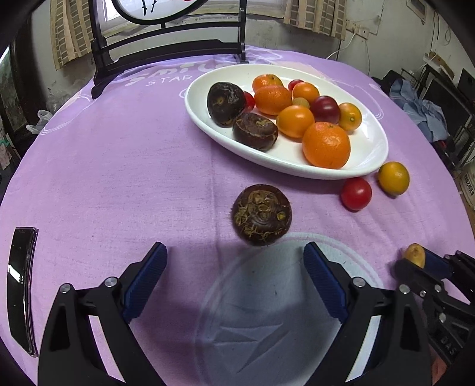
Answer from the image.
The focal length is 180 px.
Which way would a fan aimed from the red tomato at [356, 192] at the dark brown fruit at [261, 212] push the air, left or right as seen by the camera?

left

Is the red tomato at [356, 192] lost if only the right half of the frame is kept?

no

